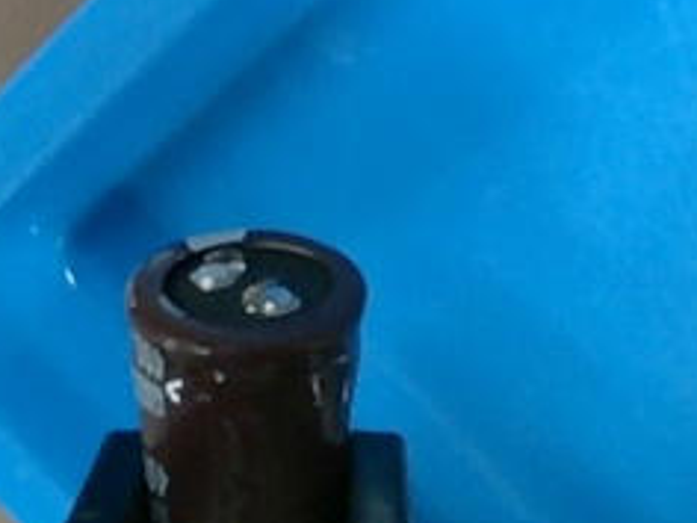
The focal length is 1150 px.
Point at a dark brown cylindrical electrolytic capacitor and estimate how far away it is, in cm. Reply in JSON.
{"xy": [246, 483], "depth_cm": 13.5}
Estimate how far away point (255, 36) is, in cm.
18.6
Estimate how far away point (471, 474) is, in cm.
21.2
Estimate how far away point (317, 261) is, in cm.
14.6
